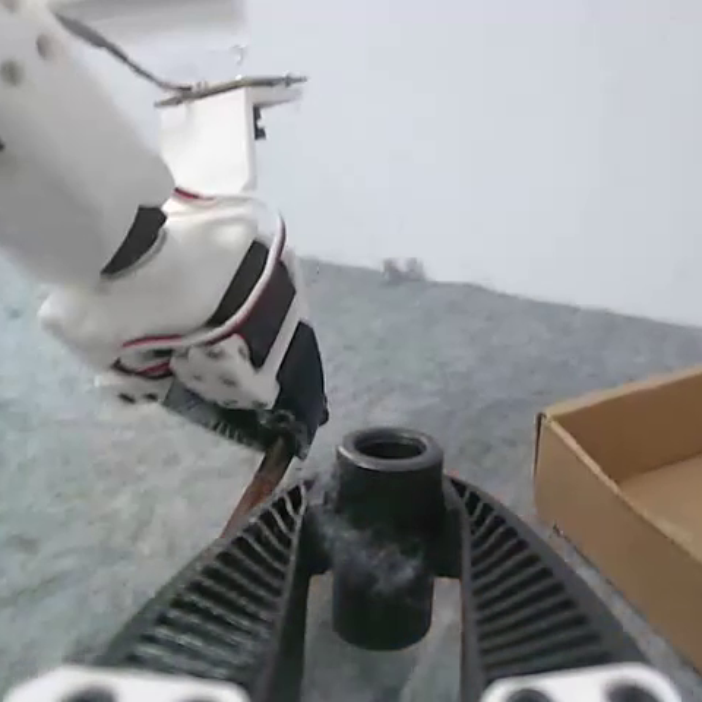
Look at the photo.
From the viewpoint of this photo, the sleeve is 4 inches away.
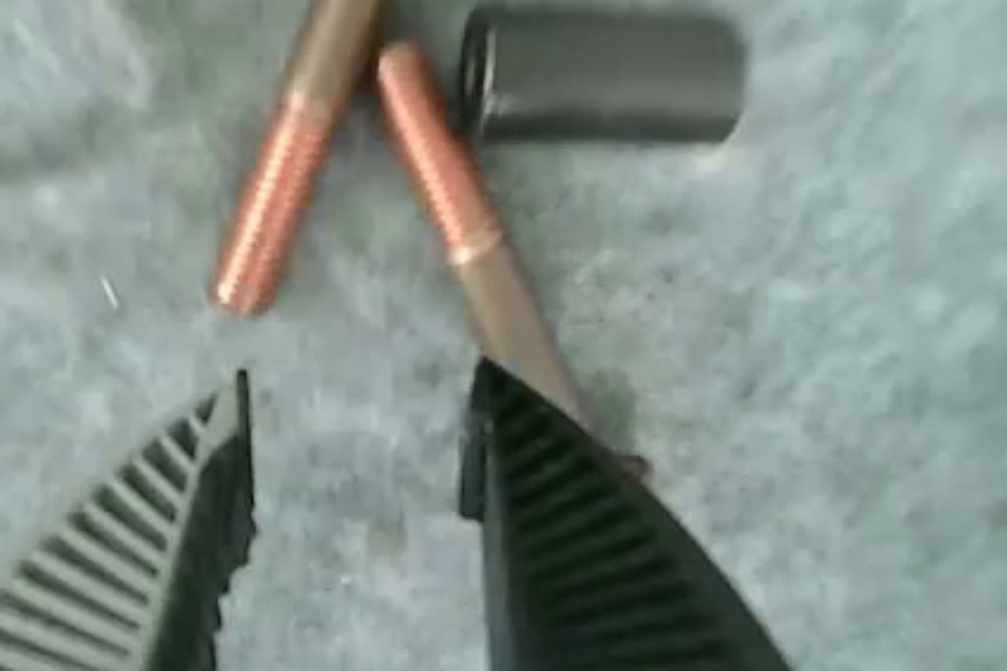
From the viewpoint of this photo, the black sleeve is 5 inches away.
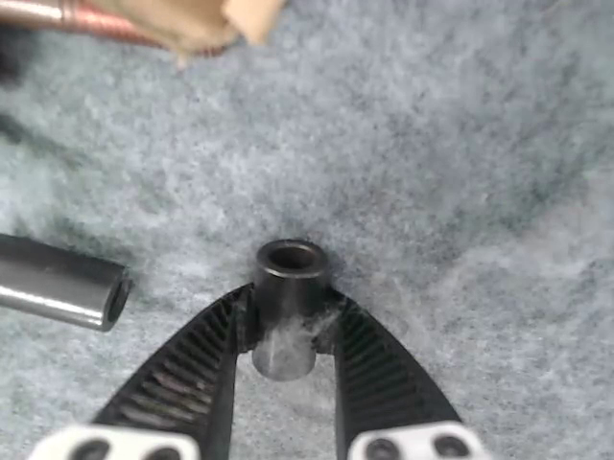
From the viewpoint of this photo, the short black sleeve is 4 inches away.
